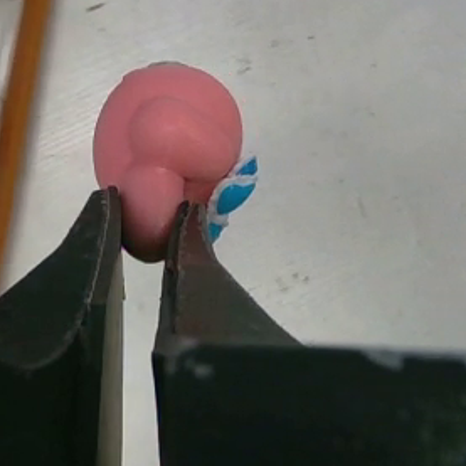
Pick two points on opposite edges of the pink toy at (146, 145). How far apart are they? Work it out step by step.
Physical size ~ 3.1 cm
Endpoints: (101, 111), (209, 194)
Size in the image = sqrt((209 - 101)**2 + (194 - 111)**2) = 136 px
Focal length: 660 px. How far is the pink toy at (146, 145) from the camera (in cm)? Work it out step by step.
Distance from the camera = focal length * physical size / size in the image = 660 * 3.1 / 136 = 15.0 cm
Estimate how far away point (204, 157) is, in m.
0.143
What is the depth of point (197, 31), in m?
0.462
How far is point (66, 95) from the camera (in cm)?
46.1
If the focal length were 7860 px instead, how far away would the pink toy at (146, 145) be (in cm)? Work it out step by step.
Distance from the camera = focal length * physical size / size in the image = 7860 * 3.1 / 136 = 179.2 cm
